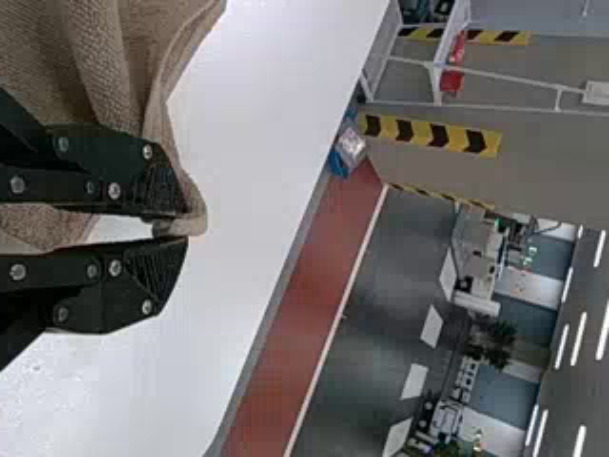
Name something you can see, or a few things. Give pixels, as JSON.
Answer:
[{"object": "towel", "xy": [124, 56]}]

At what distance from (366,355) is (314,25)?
3.79 meters

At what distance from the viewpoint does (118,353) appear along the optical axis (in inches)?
11.49

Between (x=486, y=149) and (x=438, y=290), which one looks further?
(x=438, y=290)

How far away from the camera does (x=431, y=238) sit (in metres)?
5.09

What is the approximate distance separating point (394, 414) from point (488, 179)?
4.67 m

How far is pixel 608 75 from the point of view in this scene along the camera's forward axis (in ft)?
6.09

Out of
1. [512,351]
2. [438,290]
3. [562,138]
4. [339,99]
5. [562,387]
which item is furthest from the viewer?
[512,351]

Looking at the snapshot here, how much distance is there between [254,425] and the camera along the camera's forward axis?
7.469 feet

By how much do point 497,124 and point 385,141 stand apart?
0.61 meters

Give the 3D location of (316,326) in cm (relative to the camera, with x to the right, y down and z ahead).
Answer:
(8.4, 63.4, 267.8)

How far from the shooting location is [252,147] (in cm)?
35.7

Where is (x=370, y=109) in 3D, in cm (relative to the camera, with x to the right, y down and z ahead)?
(36.9, -66.5, 228.9)

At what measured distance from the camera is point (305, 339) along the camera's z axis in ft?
8.52

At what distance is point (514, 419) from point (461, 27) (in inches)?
515.51

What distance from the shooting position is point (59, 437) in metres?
0.27

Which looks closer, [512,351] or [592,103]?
[592,103]

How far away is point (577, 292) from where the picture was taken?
33.387 feet
